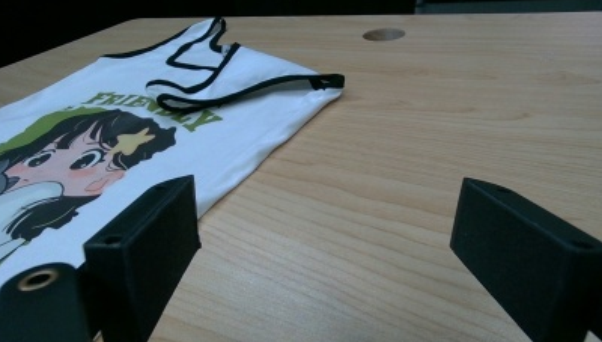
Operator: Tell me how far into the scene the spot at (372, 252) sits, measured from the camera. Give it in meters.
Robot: 0.152 metres
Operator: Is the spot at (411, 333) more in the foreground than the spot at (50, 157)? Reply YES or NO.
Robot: YES
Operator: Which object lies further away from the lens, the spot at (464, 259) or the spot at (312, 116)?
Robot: the spot at (312, 116)
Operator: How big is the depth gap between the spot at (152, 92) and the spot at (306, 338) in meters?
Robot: 0.190 metres
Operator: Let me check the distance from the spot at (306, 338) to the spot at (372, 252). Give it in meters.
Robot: 0.049 metres
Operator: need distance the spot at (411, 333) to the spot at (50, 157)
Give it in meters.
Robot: 0.285 metres
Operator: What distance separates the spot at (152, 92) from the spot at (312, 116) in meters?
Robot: 0.168 metres
